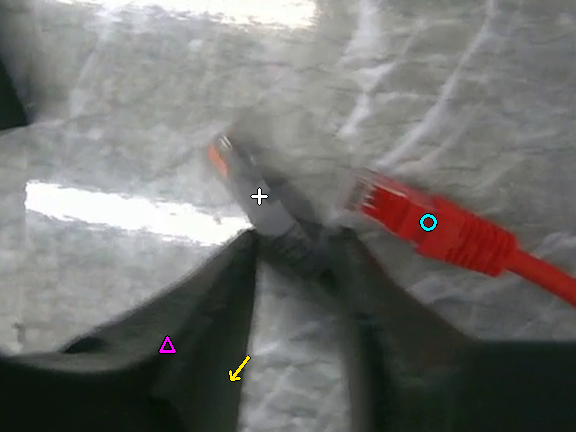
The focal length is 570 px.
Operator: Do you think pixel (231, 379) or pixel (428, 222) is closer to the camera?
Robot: pixel (231, 379)
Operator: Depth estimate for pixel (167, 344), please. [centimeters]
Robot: about 7.8cm
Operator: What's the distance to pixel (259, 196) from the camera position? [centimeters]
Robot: about 14.6cm
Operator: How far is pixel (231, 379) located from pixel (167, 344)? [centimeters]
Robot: about 3.6cm
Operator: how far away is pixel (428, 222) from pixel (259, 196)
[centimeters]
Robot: about 4.3cm
